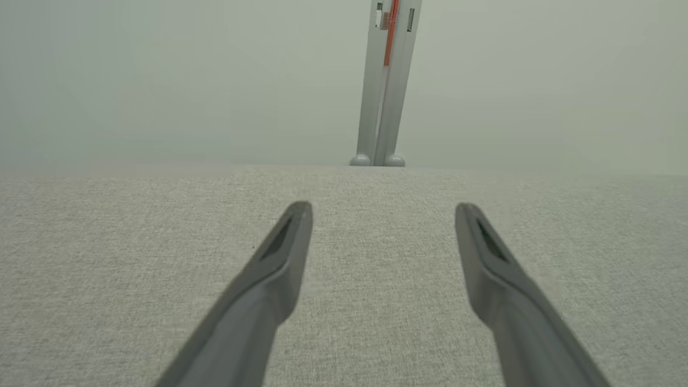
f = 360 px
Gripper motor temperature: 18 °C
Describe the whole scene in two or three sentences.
Two grey gripper fingers reach in from the bottom of the view over a flat, speckled grey surface that looks like fabric. Behind it is a plain pale background, with a grey metal upright bearing a reddish-orange strip near the top centre.
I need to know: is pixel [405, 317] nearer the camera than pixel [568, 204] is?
yes
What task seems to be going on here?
No clear task is visible, as the open gripper is holding nothing over an empty surface.
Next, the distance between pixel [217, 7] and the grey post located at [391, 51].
around 0.27 m
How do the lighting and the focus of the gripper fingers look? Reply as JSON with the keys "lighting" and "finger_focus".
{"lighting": "soft and even", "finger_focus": "blurry"}
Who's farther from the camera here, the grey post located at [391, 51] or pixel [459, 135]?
pixel [459, 135]
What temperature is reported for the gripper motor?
18 °C
